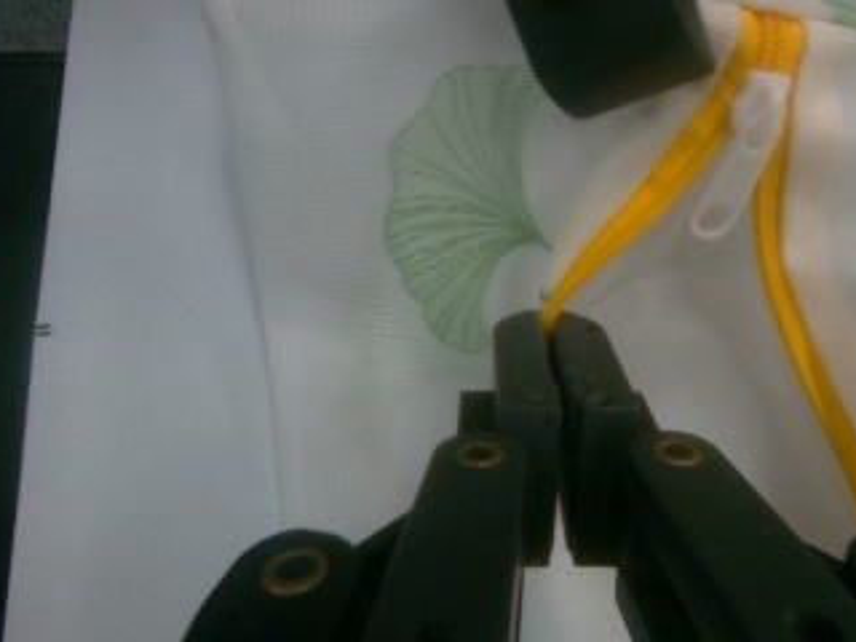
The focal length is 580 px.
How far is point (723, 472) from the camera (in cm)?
6.6
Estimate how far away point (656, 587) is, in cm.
6.5
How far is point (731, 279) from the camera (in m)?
0.121
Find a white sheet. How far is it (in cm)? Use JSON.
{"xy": [148, 482], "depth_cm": 11.6}
